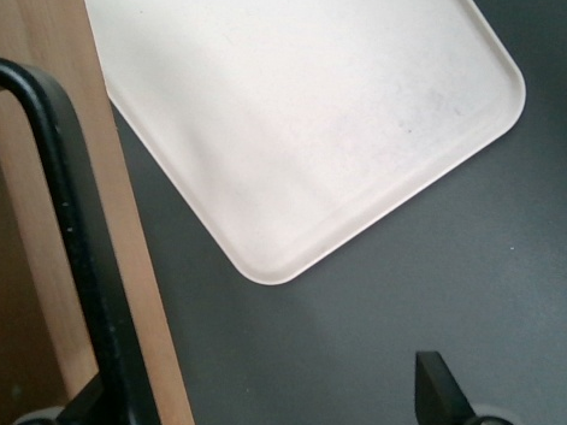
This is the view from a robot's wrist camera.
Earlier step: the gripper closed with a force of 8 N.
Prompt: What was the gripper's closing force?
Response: The gripper closed with a force of 8 N.

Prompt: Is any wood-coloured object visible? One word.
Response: Yes

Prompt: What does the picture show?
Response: A pale tray with rounded corners lies on a dark grey surface, beside a light wooden object and a curved black bar.

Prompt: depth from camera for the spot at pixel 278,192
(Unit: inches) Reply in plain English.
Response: 15 inches or so.

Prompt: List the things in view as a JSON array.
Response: ["pale tray", "dark grey surface", "light wooden object", "curved black bar", "black gripper part"]

